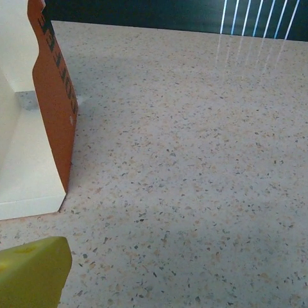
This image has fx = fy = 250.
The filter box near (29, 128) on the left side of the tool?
Yes
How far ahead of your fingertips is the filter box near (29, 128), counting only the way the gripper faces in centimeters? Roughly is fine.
I'd say 15 cm.
